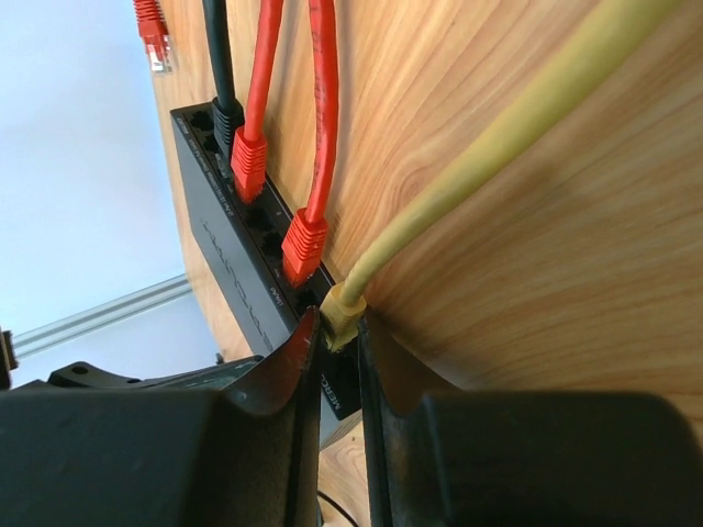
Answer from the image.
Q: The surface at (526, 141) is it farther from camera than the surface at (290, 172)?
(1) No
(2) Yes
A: (1) No
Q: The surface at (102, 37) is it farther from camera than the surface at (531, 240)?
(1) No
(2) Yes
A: (2) Yes
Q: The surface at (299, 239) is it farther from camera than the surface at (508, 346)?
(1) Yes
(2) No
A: (1) Yes
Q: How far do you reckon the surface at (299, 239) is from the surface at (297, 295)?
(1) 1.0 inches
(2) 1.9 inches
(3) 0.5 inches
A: (1) 1.0 inches
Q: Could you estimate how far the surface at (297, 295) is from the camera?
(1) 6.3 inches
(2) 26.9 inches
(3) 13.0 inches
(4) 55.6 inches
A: (1) 6.3 inches
